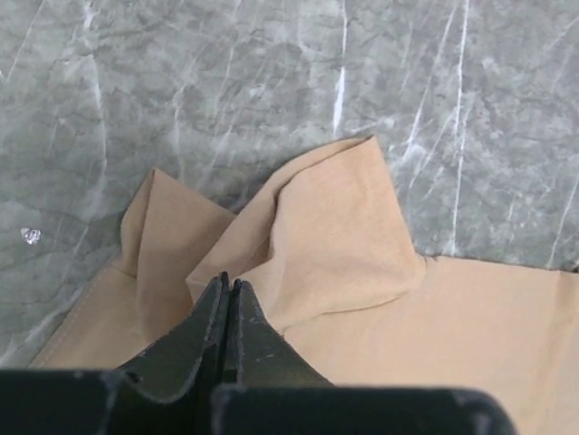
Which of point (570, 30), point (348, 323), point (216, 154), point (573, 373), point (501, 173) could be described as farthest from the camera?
point (573, 373)

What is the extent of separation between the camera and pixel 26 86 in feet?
0.574

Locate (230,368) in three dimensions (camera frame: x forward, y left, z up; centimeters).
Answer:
(8.2, 1.0, -2.6)

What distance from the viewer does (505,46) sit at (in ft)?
1.110

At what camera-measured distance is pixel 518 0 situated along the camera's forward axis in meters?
0.340

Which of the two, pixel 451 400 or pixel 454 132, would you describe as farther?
pixel 454 132

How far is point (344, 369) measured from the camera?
0.946ft

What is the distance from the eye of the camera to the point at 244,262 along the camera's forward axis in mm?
237

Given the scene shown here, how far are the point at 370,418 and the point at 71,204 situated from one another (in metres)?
0.183

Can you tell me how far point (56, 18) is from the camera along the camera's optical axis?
178 mm

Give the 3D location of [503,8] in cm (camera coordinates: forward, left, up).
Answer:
(33.3, -14.0, 13.8)

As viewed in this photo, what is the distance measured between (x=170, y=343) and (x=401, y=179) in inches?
9.03

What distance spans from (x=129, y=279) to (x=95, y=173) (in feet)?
0.156

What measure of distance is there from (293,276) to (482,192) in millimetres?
166

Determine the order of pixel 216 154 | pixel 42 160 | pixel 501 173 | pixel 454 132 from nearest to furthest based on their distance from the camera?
1. pixel 42 160
2. pixel 216 154
3. pixel 454 132
4. pixel 501 173

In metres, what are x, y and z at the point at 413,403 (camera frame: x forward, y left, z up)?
(0.033, -0.008, -0.013)

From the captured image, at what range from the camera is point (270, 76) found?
23.6 centimetres

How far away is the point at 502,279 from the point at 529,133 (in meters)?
0.108

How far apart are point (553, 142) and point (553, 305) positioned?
0.137m

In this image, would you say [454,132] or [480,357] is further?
[480,357]

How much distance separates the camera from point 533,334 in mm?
410

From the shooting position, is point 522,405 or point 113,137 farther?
point 522,405

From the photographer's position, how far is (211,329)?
3.92 inches
